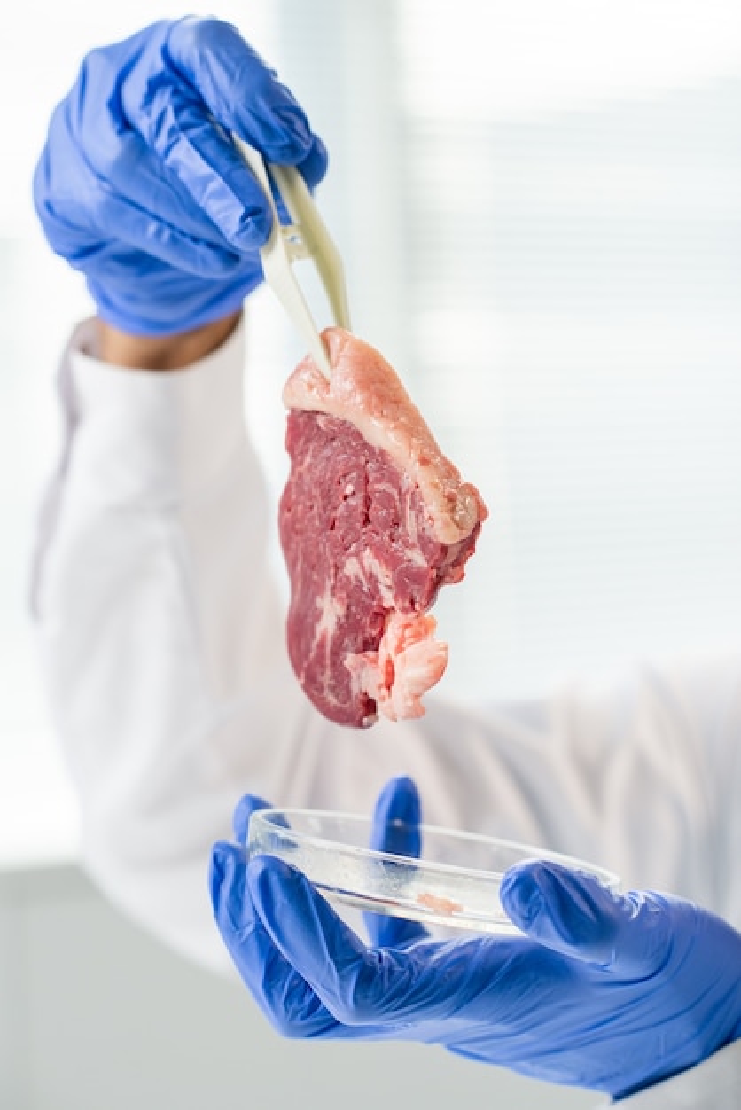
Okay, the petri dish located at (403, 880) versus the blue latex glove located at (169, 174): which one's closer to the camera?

The petri dish

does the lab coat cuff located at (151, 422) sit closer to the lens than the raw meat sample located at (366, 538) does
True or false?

False

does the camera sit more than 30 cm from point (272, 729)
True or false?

True

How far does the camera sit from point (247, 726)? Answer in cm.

86.0 cm

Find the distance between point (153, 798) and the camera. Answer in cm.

85.0 cm

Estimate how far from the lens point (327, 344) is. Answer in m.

0.602 m

